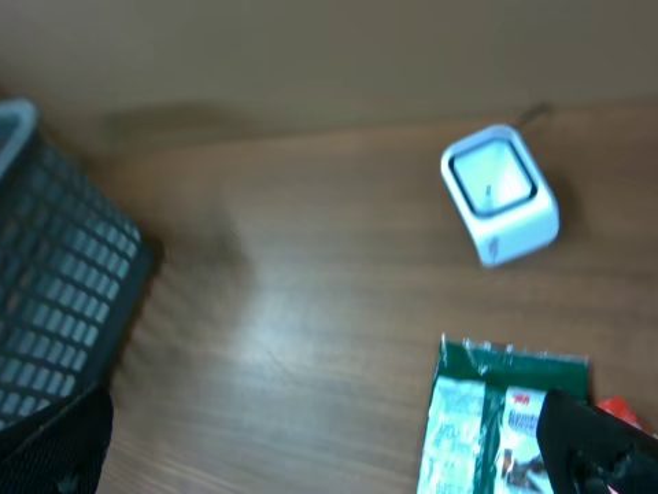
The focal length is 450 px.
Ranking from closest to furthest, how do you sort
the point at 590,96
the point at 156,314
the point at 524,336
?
the point at 524,336
the point at 590,96
the point at 156,314

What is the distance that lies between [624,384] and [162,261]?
63.9 cm

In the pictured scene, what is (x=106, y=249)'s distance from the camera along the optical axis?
642 mm

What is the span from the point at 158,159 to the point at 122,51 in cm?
24.0

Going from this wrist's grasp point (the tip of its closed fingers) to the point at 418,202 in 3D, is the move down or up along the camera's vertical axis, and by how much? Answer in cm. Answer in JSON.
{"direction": "up", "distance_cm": 9.3}

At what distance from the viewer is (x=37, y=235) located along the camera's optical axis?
0.542 meters

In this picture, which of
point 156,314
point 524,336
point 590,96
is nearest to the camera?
point 524,336

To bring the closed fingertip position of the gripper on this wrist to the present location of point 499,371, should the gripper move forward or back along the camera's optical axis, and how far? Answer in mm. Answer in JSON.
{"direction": "forward", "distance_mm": 351}

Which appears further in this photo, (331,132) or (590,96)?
(331,132)

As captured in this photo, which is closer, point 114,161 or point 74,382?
point 74,382

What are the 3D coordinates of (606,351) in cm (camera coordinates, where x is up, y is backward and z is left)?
(-10.0, -42.5, -26.6)

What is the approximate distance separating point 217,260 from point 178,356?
151 millimetres

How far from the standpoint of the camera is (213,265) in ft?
2.216

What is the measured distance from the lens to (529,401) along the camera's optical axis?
41.1 cm

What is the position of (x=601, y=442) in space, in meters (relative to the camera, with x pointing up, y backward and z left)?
(-0.033, -0.074, -0.046)

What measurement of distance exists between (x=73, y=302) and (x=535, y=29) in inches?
26.15

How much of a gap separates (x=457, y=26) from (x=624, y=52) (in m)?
0.184

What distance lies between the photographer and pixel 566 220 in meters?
0.501

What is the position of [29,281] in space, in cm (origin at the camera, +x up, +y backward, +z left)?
(-4.3, -53.4, 36.5)

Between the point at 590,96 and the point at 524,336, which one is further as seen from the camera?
the point at 590,96

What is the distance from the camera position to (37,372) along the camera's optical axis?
1.814ft

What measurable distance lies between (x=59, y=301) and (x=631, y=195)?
2.304 feet

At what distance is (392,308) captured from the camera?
531 millimetres

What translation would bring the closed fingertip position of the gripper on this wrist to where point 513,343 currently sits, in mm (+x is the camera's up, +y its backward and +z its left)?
(-65, -365, -192)

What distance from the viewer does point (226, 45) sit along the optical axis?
24.13 inches

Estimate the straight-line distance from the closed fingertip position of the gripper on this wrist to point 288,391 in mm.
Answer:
458

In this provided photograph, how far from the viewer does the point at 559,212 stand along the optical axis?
0.509 meters
